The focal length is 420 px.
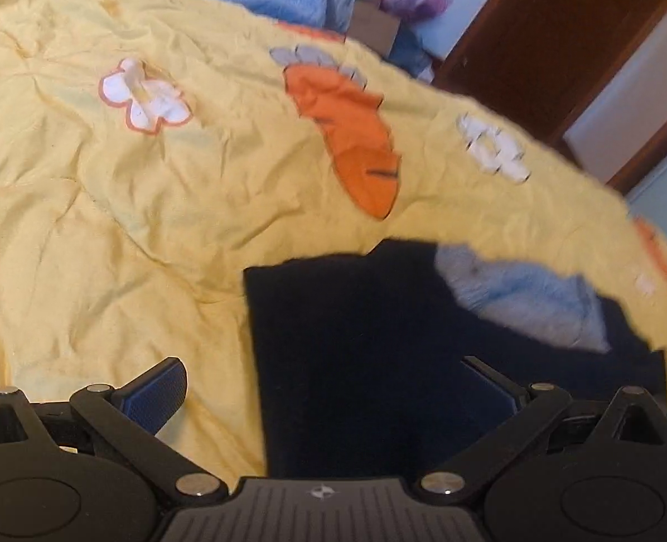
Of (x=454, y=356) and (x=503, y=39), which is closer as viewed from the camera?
(x=454, y=356)

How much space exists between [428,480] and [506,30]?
2.287 metres

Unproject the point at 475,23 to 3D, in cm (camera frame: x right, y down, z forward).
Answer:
(73.9, -125.1, 176.9)

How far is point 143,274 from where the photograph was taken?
181 millimetres

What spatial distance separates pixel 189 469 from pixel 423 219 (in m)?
0.257

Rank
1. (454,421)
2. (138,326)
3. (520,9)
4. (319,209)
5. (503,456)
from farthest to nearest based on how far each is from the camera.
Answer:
(520,9) > (319,209) > (454,421) > (138,326) > (503,456)

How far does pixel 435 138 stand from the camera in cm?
36.1

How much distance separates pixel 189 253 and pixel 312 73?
0.708 ft

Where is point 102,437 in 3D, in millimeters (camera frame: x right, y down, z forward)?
(-47, 35, 72)

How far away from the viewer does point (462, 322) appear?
9.56 inches

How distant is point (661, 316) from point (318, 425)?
511 millimetres

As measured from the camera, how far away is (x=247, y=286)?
19.9 centimetres

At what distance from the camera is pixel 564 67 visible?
6.111 ft

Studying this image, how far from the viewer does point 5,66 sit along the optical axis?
19.0 cm

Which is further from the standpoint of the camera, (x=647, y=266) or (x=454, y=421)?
(x=647, y=266)

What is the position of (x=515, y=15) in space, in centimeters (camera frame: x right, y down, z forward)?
(93.8, -128.4, 168.0)

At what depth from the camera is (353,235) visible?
0.841ft

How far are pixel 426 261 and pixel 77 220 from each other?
0.660ft

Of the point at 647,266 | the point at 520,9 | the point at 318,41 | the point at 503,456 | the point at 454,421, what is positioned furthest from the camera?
the point at 520,9

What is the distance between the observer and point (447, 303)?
0.809ft

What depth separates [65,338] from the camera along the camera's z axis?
0.490 feet

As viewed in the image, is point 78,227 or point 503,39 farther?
point 503,39

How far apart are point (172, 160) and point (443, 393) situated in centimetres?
19.6
